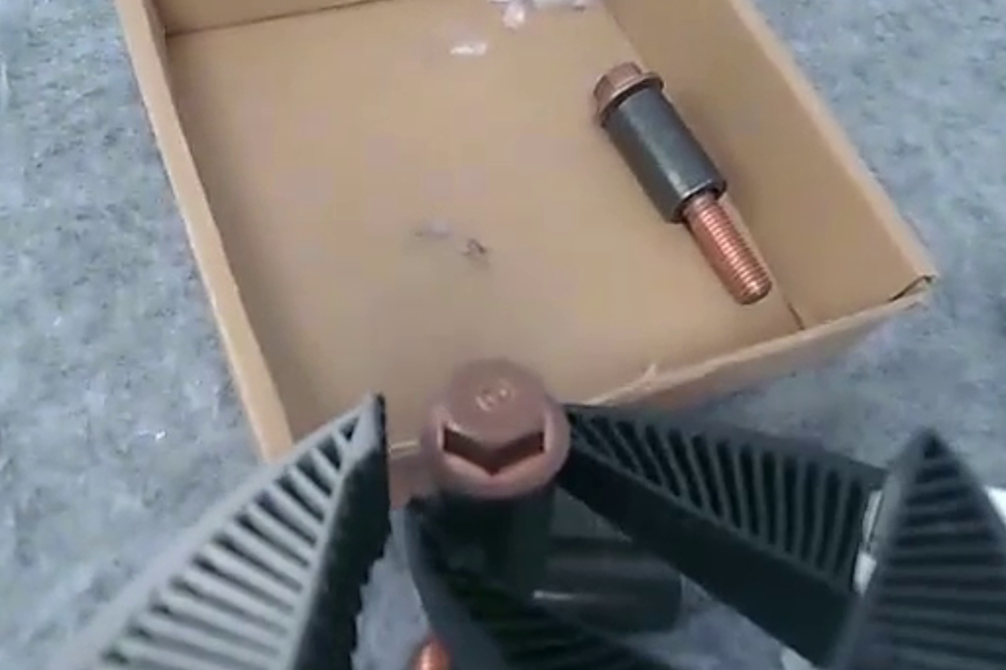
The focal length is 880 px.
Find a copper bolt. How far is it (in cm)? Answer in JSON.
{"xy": [496, 433], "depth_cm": 11.8}
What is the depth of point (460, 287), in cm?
22.5
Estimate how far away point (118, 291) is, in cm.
21.5
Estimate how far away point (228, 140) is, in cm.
23.6
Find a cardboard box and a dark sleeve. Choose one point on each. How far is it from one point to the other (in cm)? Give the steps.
Cardboard box: at (213, 244), depth ≈ 17.3 cm
Dark sleeve: at (594, 576), depth ≈ 18.8 cm
Difference across the image ≈ 10.3 cm
Depth difference = 18.8 - 17.3 = 1.5 cm
Total distance = sqrt(difference across the image^2 + depth difference^2) = sqrt(10.3^2 + 1.5^2) = 10.4 cm
